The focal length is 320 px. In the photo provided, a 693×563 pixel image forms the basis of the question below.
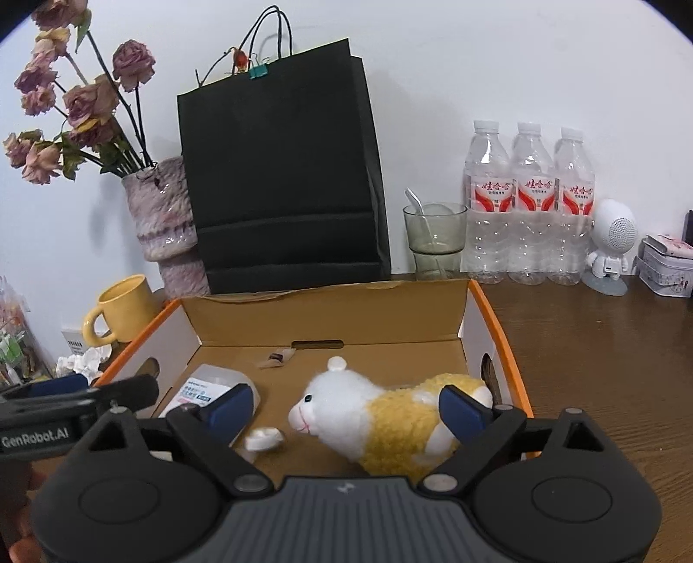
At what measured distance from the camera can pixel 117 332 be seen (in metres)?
0.414

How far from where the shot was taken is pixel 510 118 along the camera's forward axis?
0.346 meters

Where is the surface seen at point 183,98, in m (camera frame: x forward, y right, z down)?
(0.322, -0.221, -0.286)

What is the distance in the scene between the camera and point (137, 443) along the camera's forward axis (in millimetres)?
62

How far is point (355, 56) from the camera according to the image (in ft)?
1.085

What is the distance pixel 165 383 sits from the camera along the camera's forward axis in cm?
30.8

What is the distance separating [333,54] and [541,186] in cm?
29.8

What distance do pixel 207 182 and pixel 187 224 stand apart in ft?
0.299

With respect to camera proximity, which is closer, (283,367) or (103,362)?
(283,367)

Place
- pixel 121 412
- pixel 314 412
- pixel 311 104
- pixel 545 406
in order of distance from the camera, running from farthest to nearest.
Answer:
pixel 311 104 → pixel 545 406 → pixel 314 412 → pixel 121 412

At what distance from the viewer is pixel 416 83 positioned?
353 mm

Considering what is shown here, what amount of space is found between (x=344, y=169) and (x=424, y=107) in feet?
0.565

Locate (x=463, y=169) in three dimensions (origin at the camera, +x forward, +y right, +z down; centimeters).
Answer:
(40.7, 16.6, -20.1)

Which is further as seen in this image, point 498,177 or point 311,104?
point 498,177

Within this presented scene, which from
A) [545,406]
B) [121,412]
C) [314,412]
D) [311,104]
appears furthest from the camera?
[311,104]

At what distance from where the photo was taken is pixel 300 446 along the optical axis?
0.788 ft

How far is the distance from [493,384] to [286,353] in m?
0.219

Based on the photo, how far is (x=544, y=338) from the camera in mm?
310

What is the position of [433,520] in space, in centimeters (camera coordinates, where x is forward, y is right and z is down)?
(4.5, 1.5, 3.6)

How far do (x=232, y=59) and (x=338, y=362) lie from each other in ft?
1.427

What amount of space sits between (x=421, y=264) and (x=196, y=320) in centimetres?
30.0

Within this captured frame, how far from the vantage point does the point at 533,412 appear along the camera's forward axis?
0.231m

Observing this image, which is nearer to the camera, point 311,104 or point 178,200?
point 311,104
